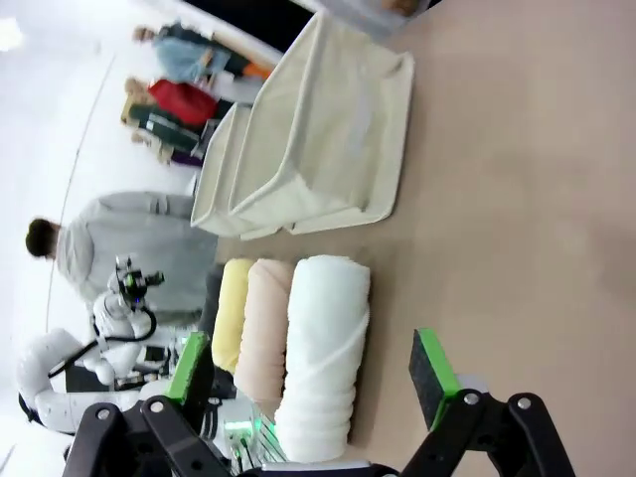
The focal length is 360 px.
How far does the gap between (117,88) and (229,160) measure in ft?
13.849

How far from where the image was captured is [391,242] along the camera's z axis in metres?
0.375

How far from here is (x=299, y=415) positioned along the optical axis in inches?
12.98

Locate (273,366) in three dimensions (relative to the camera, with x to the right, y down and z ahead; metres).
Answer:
(-0.066, 0.177, 0.505)

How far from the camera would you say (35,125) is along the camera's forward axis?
324.8cm

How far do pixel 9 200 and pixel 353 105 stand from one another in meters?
4.903

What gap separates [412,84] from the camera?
1.270 feet

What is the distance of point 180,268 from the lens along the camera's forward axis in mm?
1236

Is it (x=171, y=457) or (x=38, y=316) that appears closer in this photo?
(x=171, y=457)

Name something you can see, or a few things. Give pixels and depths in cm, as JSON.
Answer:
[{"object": "white towel", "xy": [320, 352], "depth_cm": 33.6}]

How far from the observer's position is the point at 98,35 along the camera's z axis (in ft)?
10.895

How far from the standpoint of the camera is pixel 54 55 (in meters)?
3.147

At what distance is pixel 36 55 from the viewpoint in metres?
3.014

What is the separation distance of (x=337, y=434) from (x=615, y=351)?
0.274 metres

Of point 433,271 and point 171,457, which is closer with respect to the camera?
point 171,457

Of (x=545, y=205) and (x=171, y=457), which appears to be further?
(x=545, y=205)

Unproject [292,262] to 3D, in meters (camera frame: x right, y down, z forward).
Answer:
(-0.043, 0.029, 0.593)

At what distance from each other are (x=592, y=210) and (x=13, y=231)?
5136 mm
